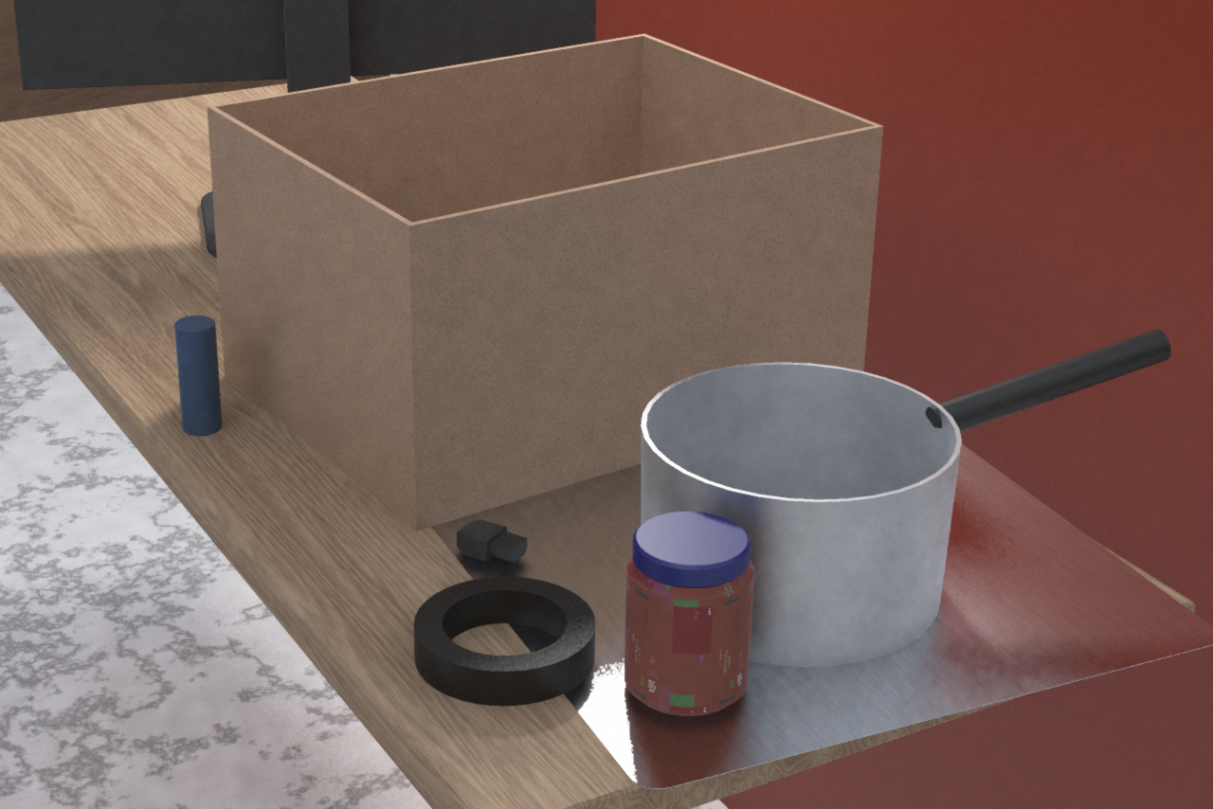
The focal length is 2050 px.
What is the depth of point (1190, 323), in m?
1.620
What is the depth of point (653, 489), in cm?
126.6
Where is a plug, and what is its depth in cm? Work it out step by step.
Pixel: (490, 541)
Edge pixels: (457, 531), (524, 552)
Apparent size = sqrt((524 - 457)**2 + (552 - 531)**2) = 70 px
True size ~ 4.7 cm
Depth = focal length * true size / apparent size = 2050 * 4.7 / 70 = 137.6 cm
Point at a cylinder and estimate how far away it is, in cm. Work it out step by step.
Pixel: (198, 375)
Edge pixels: (194, 315), (202, 435)
Apparent size = sqrt((202 - 194)**2 + (435 - 315)**2) = 120 px
True size ~ 9.0 cm
Depth = focal length * true size / apparent size = 2050 * 9.0 / 120 = 153.8 cm
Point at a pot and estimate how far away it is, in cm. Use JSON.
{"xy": [838, 448], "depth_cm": 139.3}
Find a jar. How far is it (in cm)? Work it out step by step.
Pixel: (688, 613)
Edge pixels: (686, 715), (692, 512)
Apparent size = sqrt((692 - 686)**2 + (715 - 512)**2) = 203 px
True size ~ 11.8 cm
Depth = focal length * true size / apparent size = 2050 * 11.8 / 203 = 119.2 cm
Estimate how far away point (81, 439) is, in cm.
330.7
